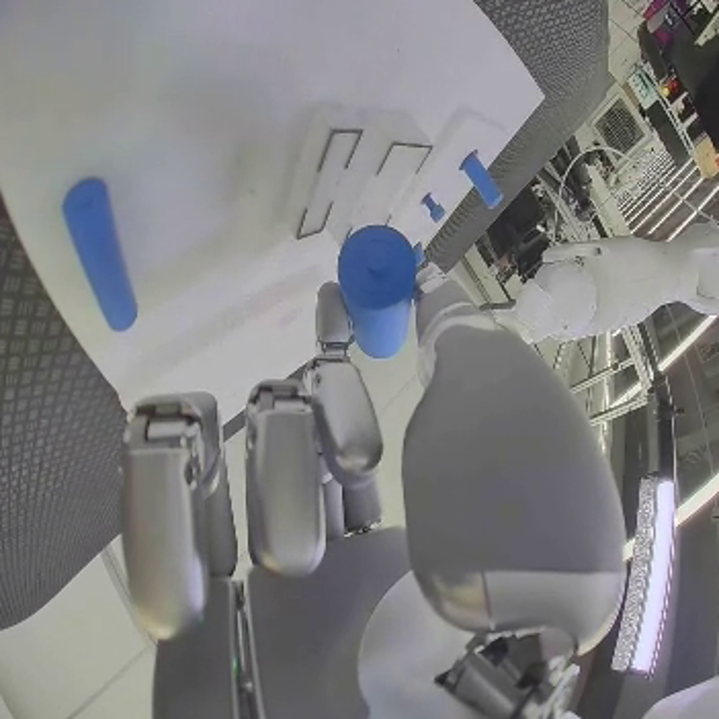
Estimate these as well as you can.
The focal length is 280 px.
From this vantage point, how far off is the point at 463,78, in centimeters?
Approx. 13.0 cm
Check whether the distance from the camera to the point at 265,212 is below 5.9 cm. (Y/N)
N
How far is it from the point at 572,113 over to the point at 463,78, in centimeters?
Approx. 38.5 cm
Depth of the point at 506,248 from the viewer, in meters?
Approx. 1.682 m
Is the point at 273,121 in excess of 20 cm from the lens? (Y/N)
N
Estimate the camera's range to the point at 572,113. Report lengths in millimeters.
Approx. 301 mm
